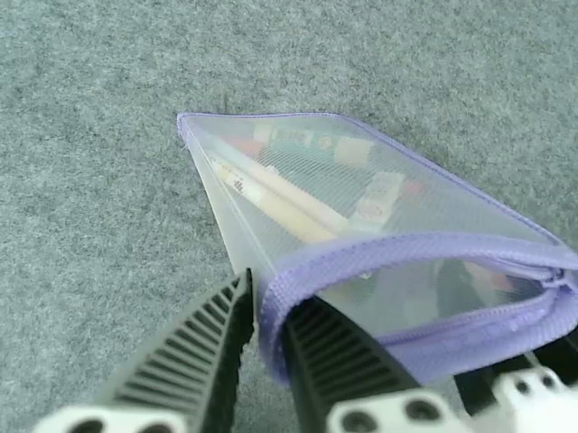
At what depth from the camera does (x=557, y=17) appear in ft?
1.169

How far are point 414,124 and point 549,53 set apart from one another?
0.485ft

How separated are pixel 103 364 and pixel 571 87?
1.408ft

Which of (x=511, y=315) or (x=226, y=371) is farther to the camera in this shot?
(x=511, y=315)

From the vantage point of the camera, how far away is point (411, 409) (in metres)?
0.076

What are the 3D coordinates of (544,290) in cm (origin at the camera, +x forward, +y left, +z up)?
(13.1, -8.2, -2.4)

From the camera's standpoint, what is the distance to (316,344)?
0.319 feet

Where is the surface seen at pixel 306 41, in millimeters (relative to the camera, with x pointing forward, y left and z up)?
(306, -14, 132)

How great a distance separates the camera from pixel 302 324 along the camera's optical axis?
10.5cm

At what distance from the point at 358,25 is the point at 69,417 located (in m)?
0.319

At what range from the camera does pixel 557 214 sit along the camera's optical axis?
342mm

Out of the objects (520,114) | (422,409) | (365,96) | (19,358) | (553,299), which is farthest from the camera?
(520,114)

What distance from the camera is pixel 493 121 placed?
13.18 inches

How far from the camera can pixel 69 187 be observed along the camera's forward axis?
265mm

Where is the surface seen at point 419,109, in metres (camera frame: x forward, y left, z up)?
(0.322, -0.104, 0.084)

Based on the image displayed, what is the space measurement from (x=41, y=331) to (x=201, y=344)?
8.41 inches

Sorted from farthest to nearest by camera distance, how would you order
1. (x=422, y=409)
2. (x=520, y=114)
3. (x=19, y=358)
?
(x=520, y=114) > (x=19, y=358) > (x=422, y=409)

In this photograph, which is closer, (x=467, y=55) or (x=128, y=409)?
(x=128, y=409)

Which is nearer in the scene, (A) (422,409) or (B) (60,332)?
(A) (422,409)

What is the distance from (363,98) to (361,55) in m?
0.034

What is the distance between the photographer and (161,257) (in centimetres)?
27.4

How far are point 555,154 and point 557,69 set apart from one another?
7.6cm

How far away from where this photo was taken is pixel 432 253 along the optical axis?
10.9 centimetres
